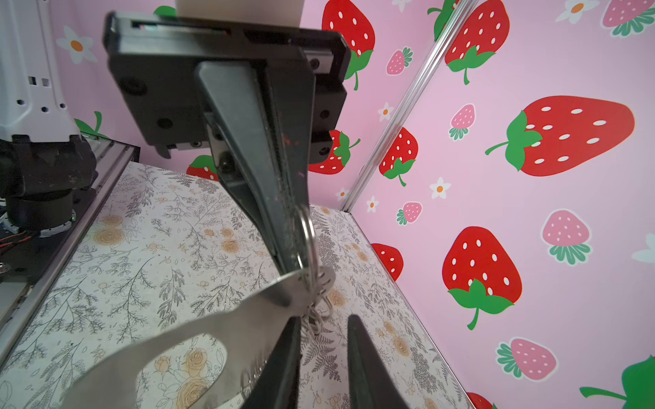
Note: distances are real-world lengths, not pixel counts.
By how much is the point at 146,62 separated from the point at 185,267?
1.378 feet

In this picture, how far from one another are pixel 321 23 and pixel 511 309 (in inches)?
31.13

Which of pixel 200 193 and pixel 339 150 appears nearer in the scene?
pixel 200 193

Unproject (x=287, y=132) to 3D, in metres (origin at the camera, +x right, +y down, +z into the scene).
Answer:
(-0.014, -0.024, 0.089)

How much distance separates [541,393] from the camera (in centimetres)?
42.7

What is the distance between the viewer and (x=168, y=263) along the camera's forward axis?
0.408 meters

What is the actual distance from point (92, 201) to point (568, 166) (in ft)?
3.051

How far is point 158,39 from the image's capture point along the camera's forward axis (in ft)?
0.273

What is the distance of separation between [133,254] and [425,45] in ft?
3.045

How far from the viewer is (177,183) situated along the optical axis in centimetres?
58.7

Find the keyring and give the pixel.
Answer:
[230,326]

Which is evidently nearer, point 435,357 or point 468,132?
point 435,357

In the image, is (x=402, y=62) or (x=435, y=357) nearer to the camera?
(x=435, y=357)

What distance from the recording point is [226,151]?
0.113 meters

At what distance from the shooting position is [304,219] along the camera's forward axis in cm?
8.4

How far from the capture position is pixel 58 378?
24.9cm

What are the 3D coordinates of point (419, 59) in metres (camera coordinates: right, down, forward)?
(0.318, -0.434, 0.761)

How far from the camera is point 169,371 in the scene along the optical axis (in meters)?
0.295
